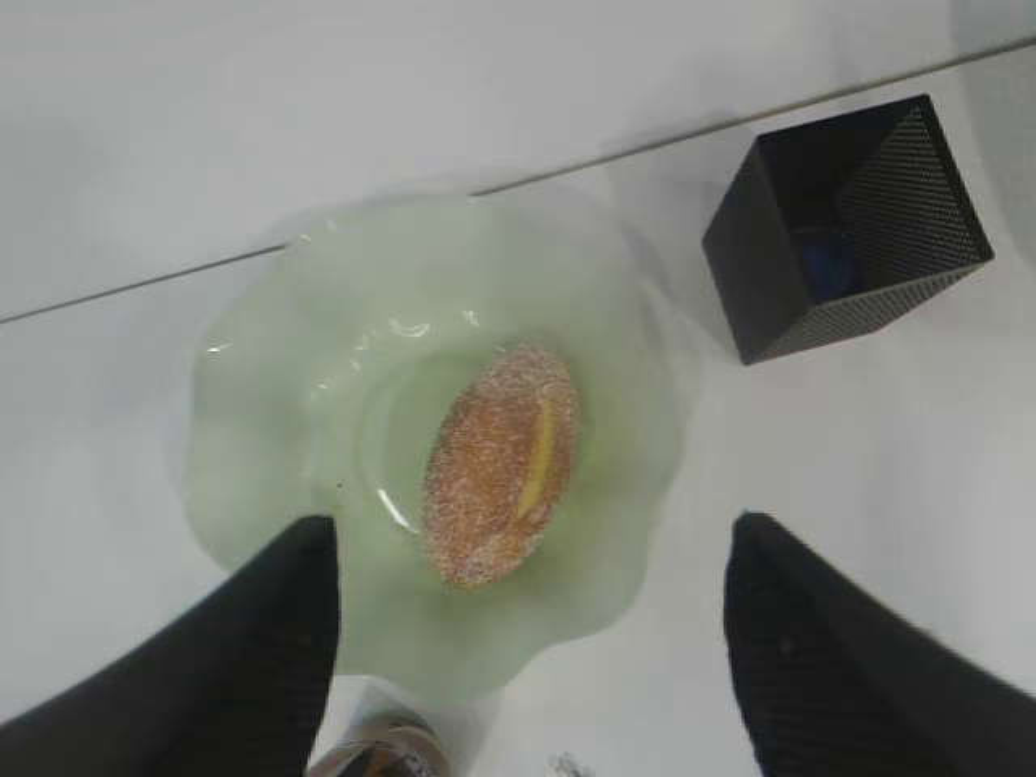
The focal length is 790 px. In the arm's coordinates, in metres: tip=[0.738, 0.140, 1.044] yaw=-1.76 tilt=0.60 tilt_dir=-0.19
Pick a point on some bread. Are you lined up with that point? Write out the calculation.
Bread: pixel (497, 473)
Where the gripper would land if lowered vertically: (526, 561)
Gap right in the picture ≈ -0.012 m
Gap up in the picture ≈ 0.035 m
Picture right, in the arm's axes = (cos(yaw), sin(yaw)) = (cos(-1.76), sin(-1.76)) = (-0.188, -0.982)
Picture up, in the arm's axes = (-sin(yaw), cos(yaw)) = (0.982, -0.188)
Move = gap right · picture right + gap up · picture up = -0.012 · (-0.188, -0.982) + 0.035 · (0.982, -0.188) = (0.037, 0.005) m
Target = tip + move = (0.738, 0.140) + (0.037, 0.005) = (0.775, 0.145) m
Length of the move = √(0.037² + 0.005²) = 0.037 m
Lined up (within 0.02 m)? 0.037 ≥ 0.02, so no
